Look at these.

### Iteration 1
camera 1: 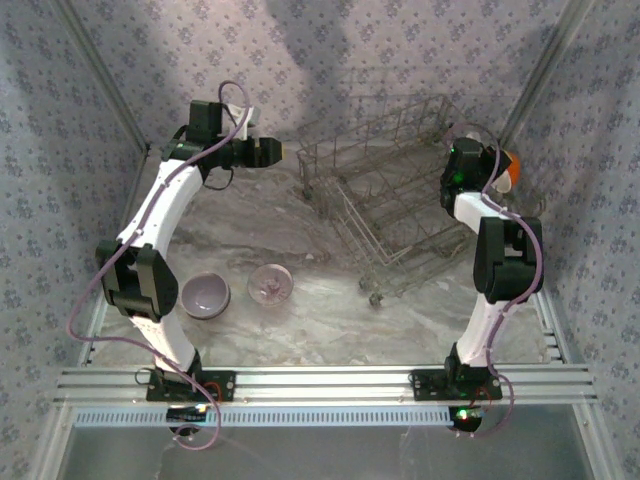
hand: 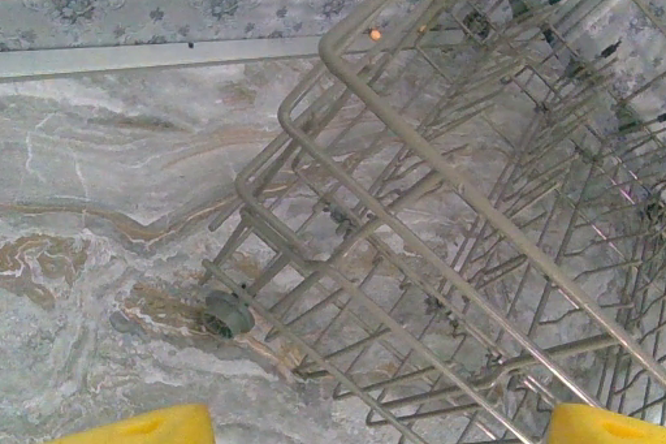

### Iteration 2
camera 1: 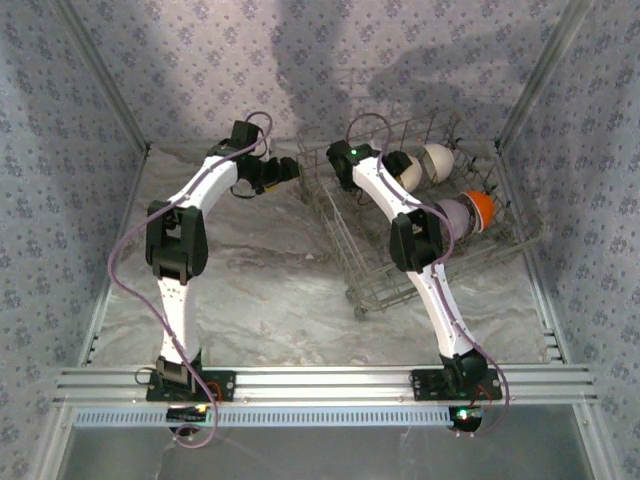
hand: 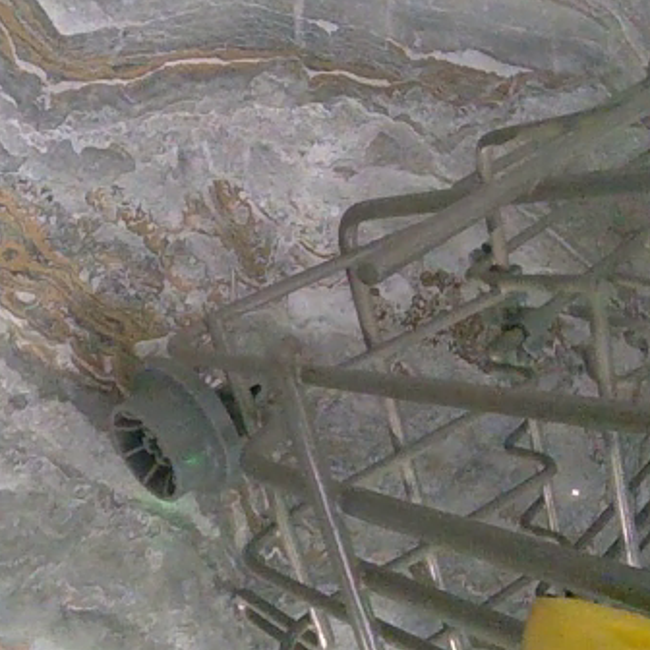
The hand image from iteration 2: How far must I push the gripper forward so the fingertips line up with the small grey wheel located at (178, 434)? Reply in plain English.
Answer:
The small grey wheel located at (178, 434) is 7.8 cm ahead.
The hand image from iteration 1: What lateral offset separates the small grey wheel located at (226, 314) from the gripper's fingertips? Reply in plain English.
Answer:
9.7 cm left.
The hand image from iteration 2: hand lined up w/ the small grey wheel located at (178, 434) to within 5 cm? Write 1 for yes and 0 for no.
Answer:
1
